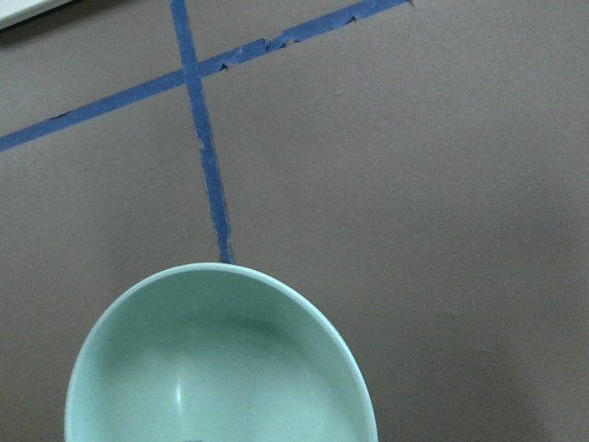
- nearer the camera, the spot at (x=69, y=124) or the spot at (x=283, y=374): the spot at (x=283, y=374)
- Distance (the spot at (x=211, y=331), the spot at (x=190, y=44)): 16.8 centimeters
- spatial distance the spot at (x=69, y=124) to the spot at (x=416, y=334): 24.4 centimeters
- farther from lens, the spot at (x=211, y=331) or the spot at (x=40, y=235): the spot at (x=40, y=235)
- the spot at (x=77, y=223) camera range: 26.4 centimeters
